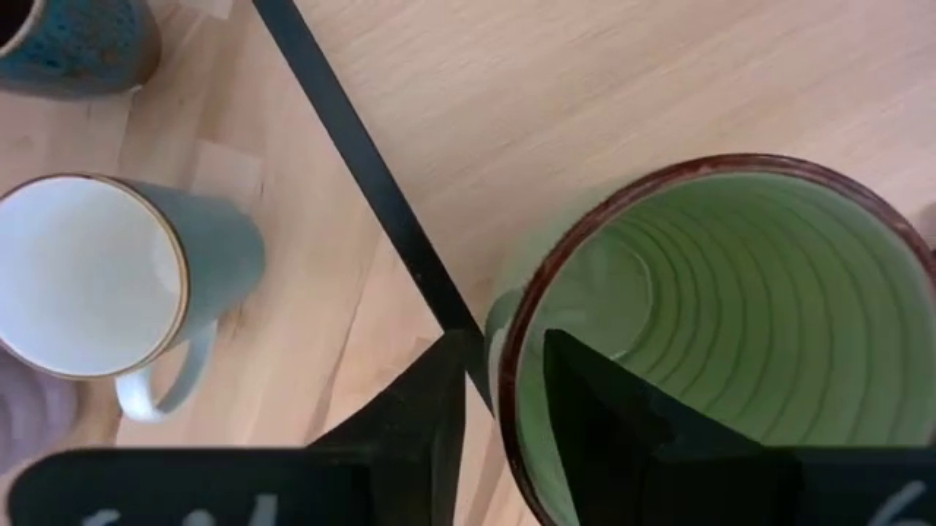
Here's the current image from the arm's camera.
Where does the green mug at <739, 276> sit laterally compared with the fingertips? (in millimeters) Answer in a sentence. The arm's lateral step to align the jaws with the green mug at <739, 276> is 71 millimeters to the right.
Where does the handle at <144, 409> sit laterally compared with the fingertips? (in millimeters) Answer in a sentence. The arm's lateral step to align the jaws with the handle at <144, 409> is 185 millimeters to the left.
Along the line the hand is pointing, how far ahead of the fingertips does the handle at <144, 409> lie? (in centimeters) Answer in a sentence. The forward offset of the handle at <144, 409> from the gripper's fingertips along the tool axis is 11.7 centimeters.
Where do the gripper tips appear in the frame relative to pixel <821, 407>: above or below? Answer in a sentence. The gripper tips appear above pixel <821, 407> in the frame.
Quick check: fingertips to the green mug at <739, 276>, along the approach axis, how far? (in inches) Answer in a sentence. Counting only the direction the gripper points, the green mug at <739, 276> is ahead of the jaw tips by 1.3 inches.
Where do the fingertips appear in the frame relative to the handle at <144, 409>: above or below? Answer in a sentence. The fingertips appear above the handle at <144, 409> in the frame.
